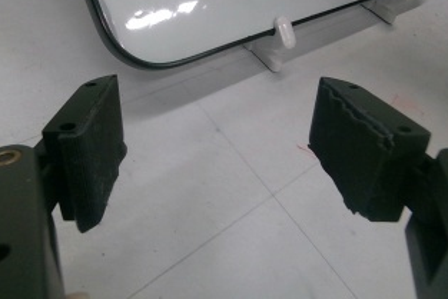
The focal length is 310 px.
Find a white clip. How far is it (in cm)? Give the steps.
Location: (269, 47)
Edges: (260, 60), (291, 27)
Apparent size = sqrt((291 - 260)^2 + (60 - 27)^2) = 45 px
Physical size: about 3.3 cm
Depth = focal length * physical size / apparent size = 310 * 3.3 / 45 = 22.7 cm
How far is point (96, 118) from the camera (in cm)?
8.7
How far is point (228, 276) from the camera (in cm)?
14.1
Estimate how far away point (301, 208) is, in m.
0.170
